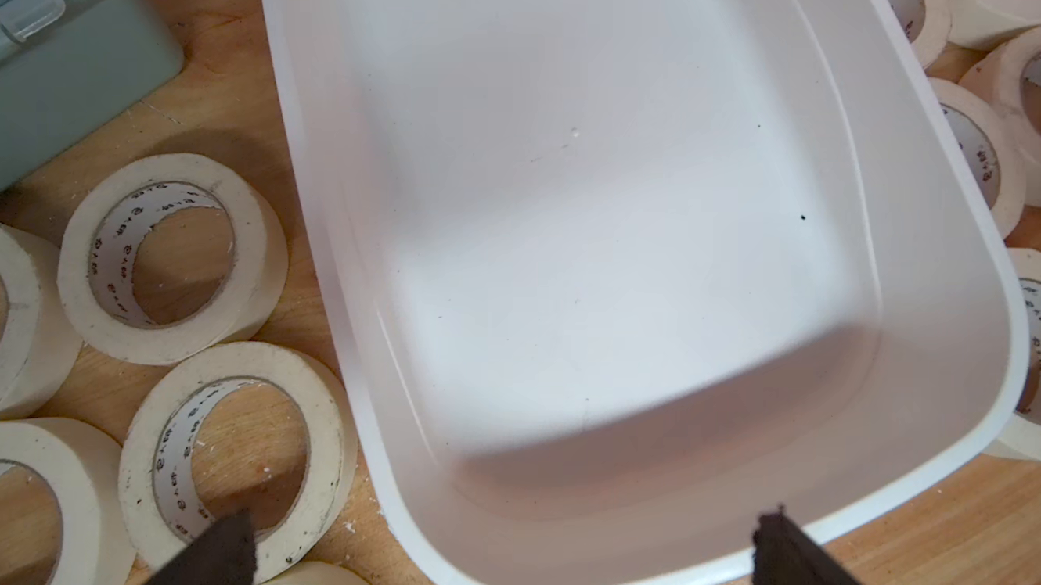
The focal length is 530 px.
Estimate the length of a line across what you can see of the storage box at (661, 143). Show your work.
Real span ≈ 33.5 cm
Endpoints: (310, 236), (923, 75)
Span in the image = √((923 − 310)² + (236 − 75)²) = 634 px
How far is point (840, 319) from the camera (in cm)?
33.4
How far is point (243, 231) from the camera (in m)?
0.303
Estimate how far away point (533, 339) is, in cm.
32.6
